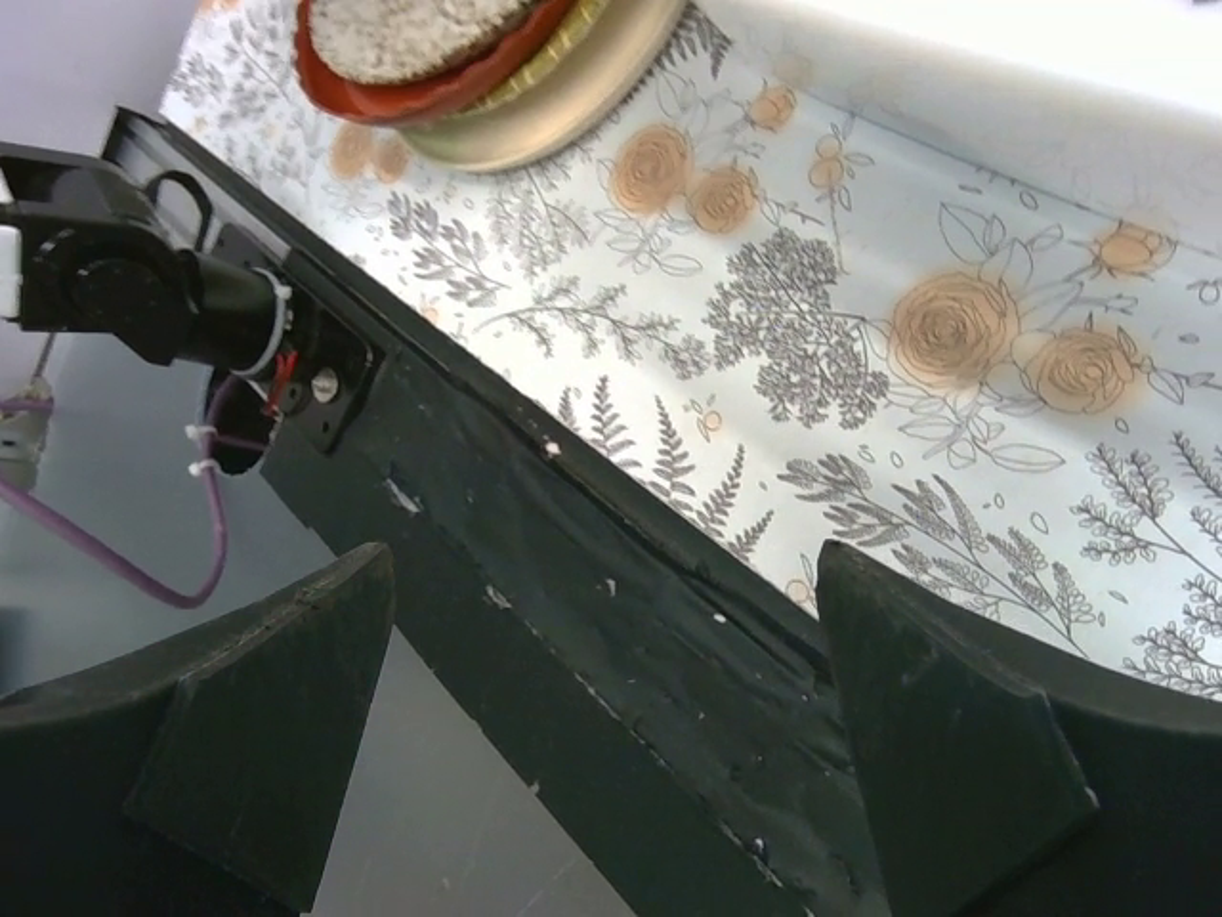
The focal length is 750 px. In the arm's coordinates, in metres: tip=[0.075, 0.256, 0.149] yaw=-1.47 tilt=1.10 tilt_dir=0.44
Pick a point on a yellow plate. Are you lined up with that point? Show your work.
Yellow plate: at (510, 134)
Where the gripper would land if lowered straight down: (829, 563)
Offset right in the picture ≈ -0.138 m
Offset up in the picture ≈ 0.200 m
Picture right, in the arm's axes = (cos(yaw), sin(yaw)) = (cos(-1.47), sin(-1.47)) = (0.101, -0.995)
Picture up, in the arm's axes = (-sin(yaw), cos(yaw)) = (0.995, 0.101)
Move = offset right * picture right + offset up * picture up = -0.138 * (0.101, -0.995) + 0.200 * (0.995, 0.101) = (0.185, 0.158) m
Goal = tip + move = (0.075, 0.256) + (0.185, 0.158) = (0.260, 0.414) m
Length of the move = sqrt(0.185^2 + 0.158^2) = 0.243 m
Lined up (within 0.02 m)? 0.243 >= 0.02, so no
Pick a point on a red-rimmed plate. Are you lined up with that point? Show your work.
Red-rimmed plate: at (426, 100)
Where the gripper would land if lowered straight down: (829, 563)
Offset right in the picture ≈ -0.150 m
Offset up in the picture ≈ 0.200 m
Picture right, in the arm's axes = (cos(yaw), sin(yaw)) = (cos(-1.47), sin(-1.47)) = (0.101, -0.995)
Picture up, in the arm's axes = (-sin(yaw), cos(yaw)) = (0.995, 0.101)
Move = offset right * picture right + offset up * picture up = -0.150 * (0.101, -0.995) + 0.200 * (0.995, 0.101) = (0.184, 0.169) m
Goal = tip + move = (0.075, 0.256) + (0.184, 0.169) = (0.259, 0.425) m
Length of the move = sqrt(0.184^2 + 0.169^2) = 0.250 m
Lined up (within 0.02 m)? 0.250 >= 0.02, so no
